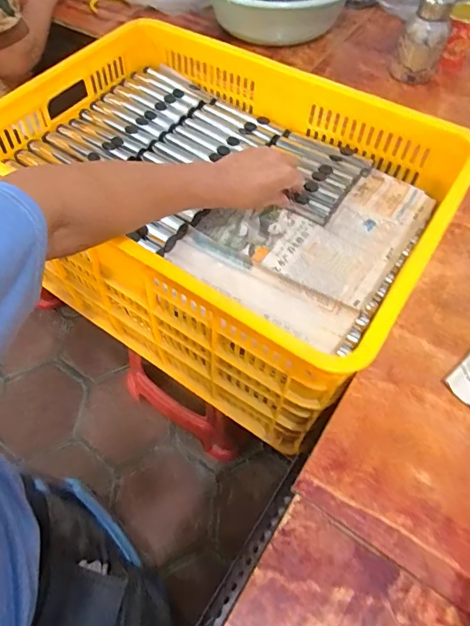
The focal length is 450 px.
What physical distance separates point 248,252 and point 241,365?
157mm

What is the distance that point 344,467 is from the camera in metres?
0.434

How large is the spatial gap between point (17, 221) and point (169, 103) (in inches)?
20.69

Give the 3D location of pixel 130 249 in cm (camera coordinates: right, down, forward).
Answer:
(-11.6, -7.0, 48.2)

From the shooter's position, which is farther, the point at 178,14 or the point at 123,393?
the point at 123,393

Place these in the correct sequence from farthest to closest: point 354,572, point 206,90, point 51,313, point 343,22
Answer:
point 51,313, point 343,22, point 206,90, point 354,572

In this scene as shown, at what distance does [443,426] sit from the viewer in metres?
0.455

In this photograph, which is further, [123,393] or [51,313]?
[51,313]

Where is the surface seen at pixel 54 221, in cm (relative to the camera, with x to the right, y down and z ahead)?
(-15.7, -8.0, 37.3)

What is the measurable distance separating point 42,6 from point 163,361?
733 mm

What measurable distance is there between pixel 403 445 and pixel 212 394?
31.0cm

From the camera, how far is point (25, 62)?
796 mm

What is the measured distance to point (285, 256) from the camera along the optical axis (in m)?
0.597

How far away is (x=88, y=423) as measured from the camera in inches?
44.04

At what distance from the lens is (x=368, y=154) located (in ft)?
2.239

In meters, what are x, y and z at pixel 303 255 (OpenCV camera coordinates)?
(0.090, -0.078, 0.598)

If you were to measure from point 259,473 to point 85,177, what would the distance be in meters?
0.833

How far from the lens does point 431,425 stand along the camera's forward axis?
17.93 inches

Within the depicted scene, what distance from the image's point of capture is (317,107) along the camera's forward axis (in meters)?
0.680

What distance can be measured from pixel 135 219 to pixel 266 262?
0.207m

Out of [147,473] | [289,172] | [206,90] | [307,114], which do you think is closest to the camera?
[289,172]

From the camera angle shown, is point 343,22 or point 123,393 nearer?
point 343,22

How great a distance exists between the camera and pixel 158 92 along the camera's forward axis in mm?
749
